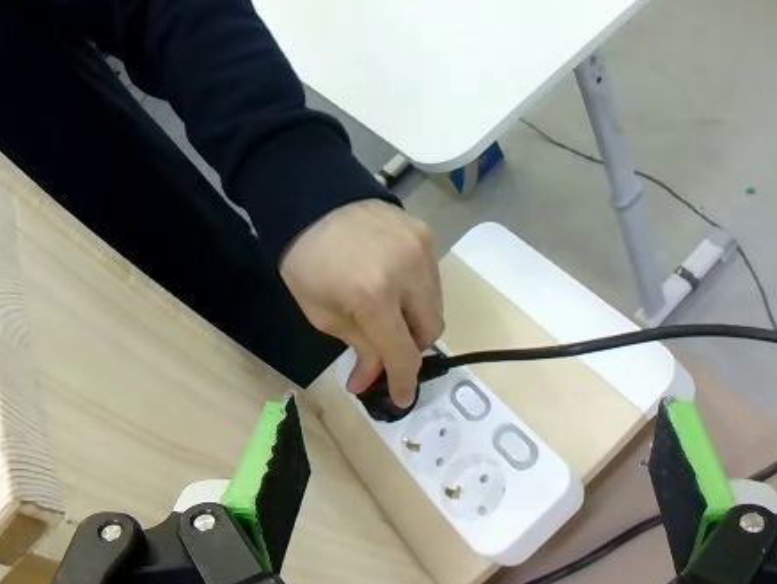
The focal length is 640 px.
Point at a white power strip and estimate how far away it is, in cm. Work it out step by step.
Pixel: (495, 480)
Edges: (431, 502), (520, 419)
Size in the image = sqrt((520 - 431)^2 + (502 - 419)^2) = 122 px
Physical size: about 7.1 cm
Depth = focal length * physical size / size in the image = 640 * 7.1 / 122 = 37.2 cm
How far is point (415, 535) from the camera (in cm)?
36.6
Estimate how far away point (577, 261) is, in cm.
162.0
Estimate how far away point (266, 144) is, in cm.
35.7
